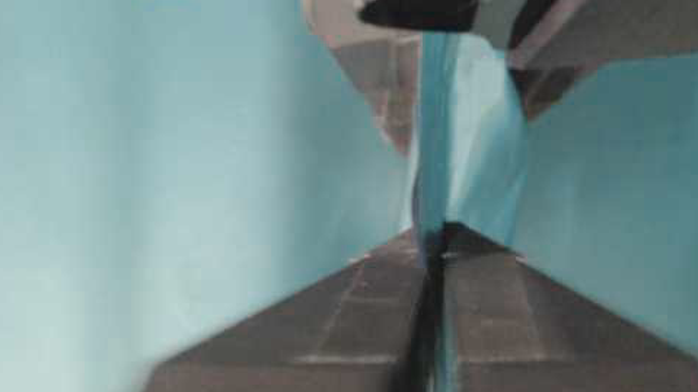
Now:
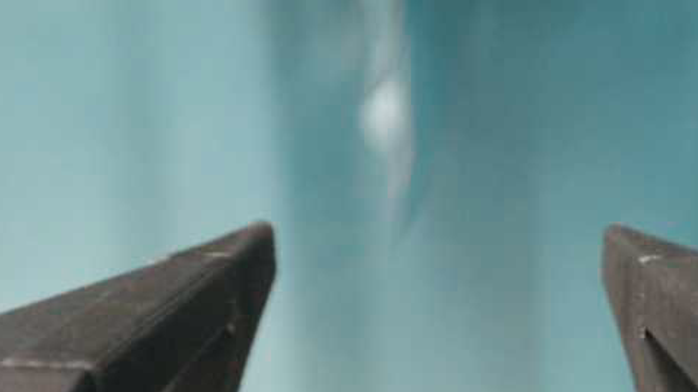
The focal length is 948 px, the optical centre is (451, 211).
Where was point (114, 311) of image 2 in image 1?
on the gripper
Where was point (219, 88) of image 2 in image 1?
[199, 257]
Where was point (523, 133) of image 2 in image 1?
hidden
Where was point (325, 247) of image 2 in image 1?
out of view
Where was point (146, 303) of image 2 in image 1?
on the gripper
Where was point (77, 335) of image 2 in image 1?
on the gripper
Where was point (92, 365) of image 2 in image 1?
on the gripper
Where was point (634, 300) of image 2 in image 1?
on the gripper
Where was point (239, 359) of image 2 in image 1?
on the gripper
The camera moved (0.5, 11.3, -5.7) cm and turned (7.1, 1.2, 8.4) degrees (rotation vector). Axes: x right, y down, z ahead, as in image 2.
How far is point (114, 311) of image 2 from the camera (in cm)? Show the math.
Match in image 1: it moves with the camera, so can't triangulate
Estimated depth ≈ 10.9 cm
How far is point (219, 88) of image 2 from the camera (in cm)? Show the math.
Match in image 1: (199, 257)
Lens distortion: small
With the camera's turn undone = (199, 257) rotated by (-7.1, -1.2, -8.4) degrees = (192, 415)
Shift in y = 415 − 88 = 327 px
Pixels from centre = 415 − 211 = 204 px
Depth = (focal length × move down − pixels from centre × move ahead) / shift = (948 × 11.3 − 204 × (-5.7)) / 327 = (10712.4 − (-1162.8)) / 327 = 11875.2 / 327 = 36.3 cm
